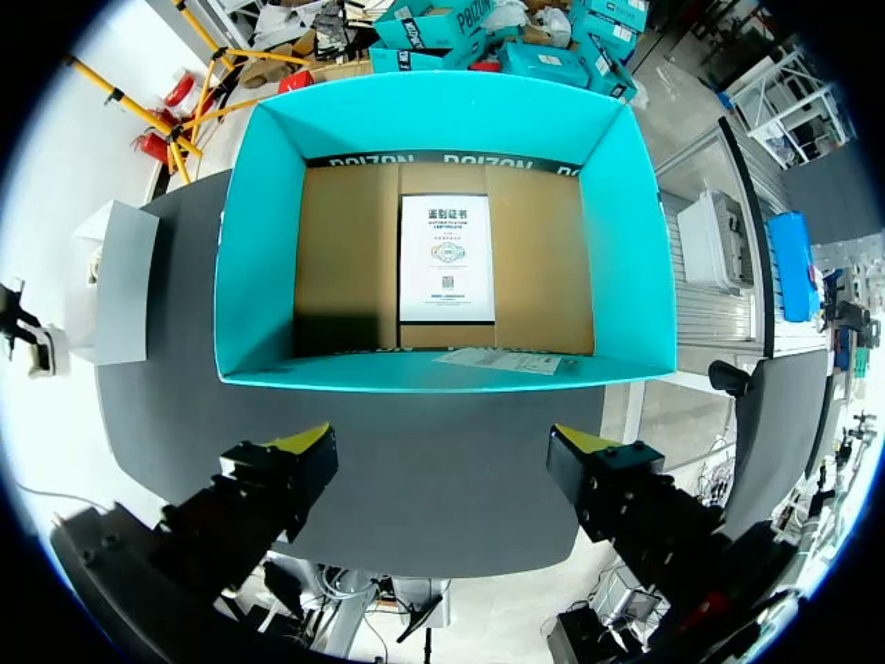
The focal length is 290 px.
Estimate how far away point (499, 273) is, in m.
0.345
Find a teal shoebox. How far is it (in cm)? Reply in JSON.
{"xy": [429, 114], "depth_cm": 25.0}
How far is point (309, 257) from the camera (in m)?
0.338
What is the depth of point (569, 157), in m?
0.303
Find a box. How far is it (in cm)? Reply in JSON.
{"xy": [588, 155], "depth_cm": 29.3}
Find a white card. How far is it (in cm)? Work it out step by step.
Location: (447, 280)
Edges: (400, 259), (491, 259)
Span in pixels = 491 - 400 = 91 px
Physical span ≈ 11.1 cm
Distance = focal length * physical span / span in pixels = 290 * 11.1 / 91 = 35.4 cm
